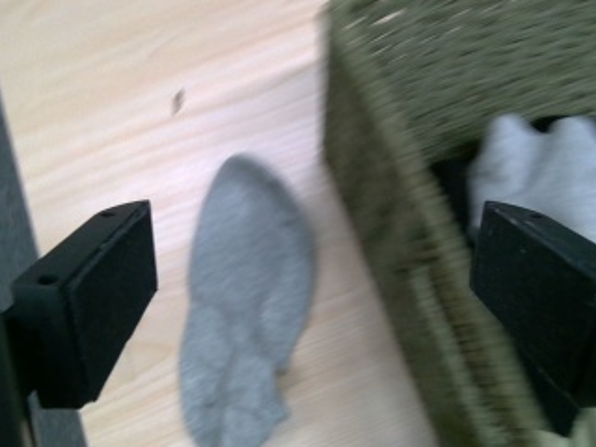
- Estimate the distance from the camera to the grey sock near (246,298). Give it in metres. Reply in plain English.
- Looking through the camera, the grey sock near (246,298) is about 0.230 metres away.
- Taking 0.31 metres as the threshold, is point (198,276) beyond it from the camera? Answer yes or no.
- no
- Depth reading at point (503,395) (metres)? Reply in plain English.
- Point (503,395) lies at roughly 0.112 metres from the camera.
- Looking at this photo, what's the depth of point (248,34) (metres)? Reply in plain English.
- Relative to the camera, point (248,34) sits at a depth of 0.269 metres.
